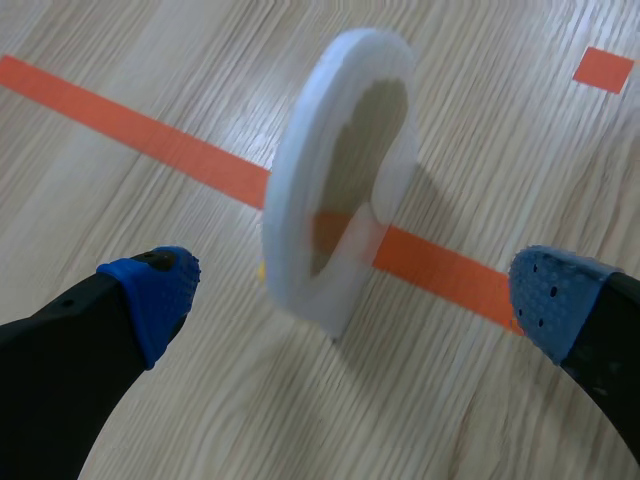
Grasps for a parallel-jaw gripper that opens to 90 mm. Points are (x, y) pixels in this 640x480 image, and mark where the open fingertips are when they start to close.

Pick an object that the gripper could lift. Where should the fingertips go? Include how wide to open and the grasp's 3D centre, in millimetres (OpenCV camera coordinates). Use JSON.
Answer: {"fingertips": [[264, 154], [429, 178]], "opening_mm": 47, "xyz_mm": [5, -23, 107]}

